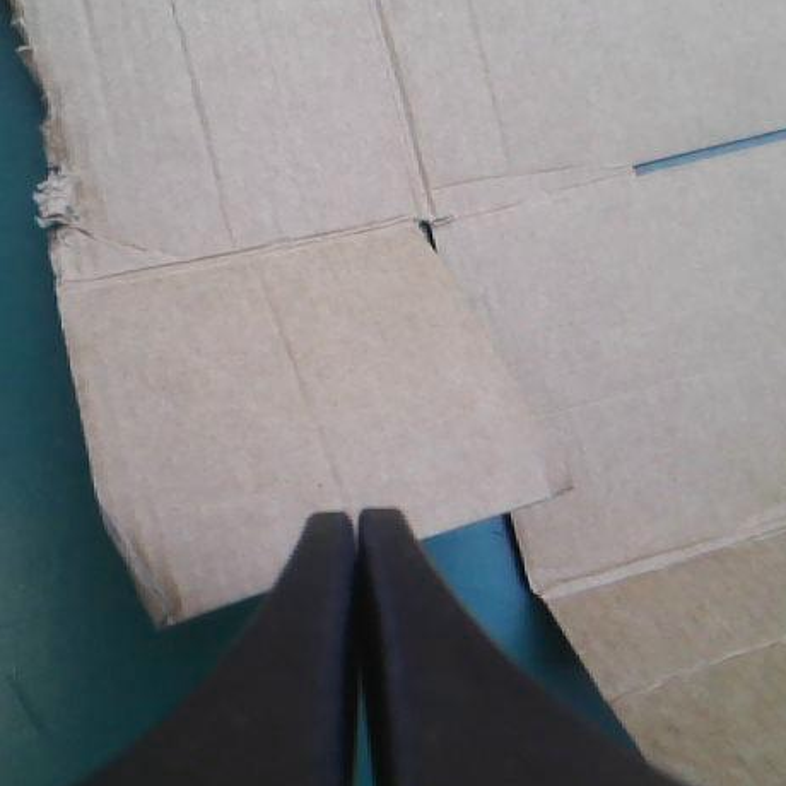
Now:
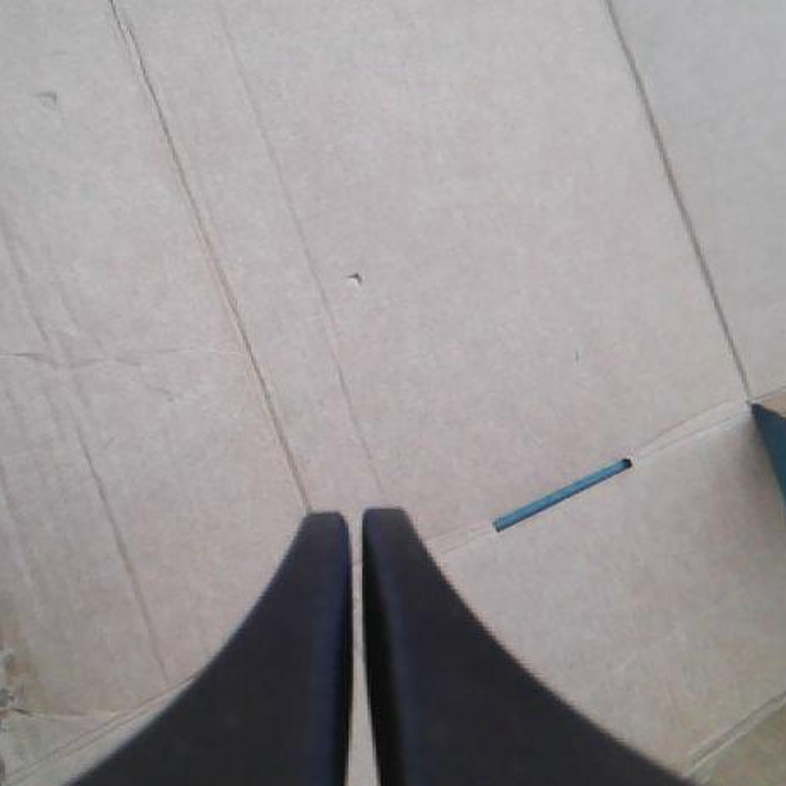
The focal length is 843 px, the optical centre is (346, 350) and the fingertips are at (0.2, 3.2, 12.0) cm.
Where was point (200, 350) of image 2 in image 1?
out of view
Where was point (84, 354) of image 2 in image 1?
out of view
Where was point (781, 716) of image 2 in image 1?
out of view
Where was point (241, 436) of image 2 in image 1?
[341, 22]
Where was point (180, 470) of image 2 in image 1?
[268, 40]
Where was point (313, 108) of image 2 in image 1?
out of view
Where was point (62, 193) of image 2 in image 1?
out of view
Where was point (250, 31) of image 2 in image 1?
out of view
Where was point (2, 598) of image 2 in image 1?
[76, 123]
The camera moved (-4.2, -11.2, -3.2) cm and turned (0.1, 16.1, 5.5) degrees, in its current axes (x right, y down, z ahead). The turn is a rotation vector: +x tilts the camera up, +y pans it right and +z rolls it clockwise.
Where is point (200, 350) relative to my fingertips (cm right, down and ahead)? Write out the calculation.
In image 1: out of view, so can't triangulate
Depth ≈ 24.8 cm
Right of the camera = (x − centre x) × depth ÷ focal length = (200 − 346) × 24.8 ÷ 843 = -4.3 cm
Down from the camera = (y − centre y) × depth ÷ focal length = (350 − 350) × 24.8 ÷ 843 = 0.0 cm
Offset = (right, down, depth) − fingertips = (-4.3, 0.0, 24.8) − (0.2, 3.2, 12.0) = (-4.5, -3.2, 12.8) cm
Between the fingers? no
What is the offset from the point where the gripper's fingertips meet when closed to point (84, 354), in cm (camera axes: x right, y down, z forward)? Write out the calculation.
In image 1: out of view, so can't triangulate
Depth ≈ 23.7 cm
Right of the camera = (x − centre x) × depth ÷ focal length = (84 − 346) × 23.7 ÷ 843 = -7.4 cm
Down from the camera = (y − centre y) × depth ÷ focal length = (354 − 350) × 23.7 ÷ 843 = 0.1 cm
Offset = (right, down, depth) − fingertips = (-7.4, 0.1, 23.7) − (0.2, 3.2, 12.0) = (-7.6, -3.1, 11.7) cm
Between the fingers? no
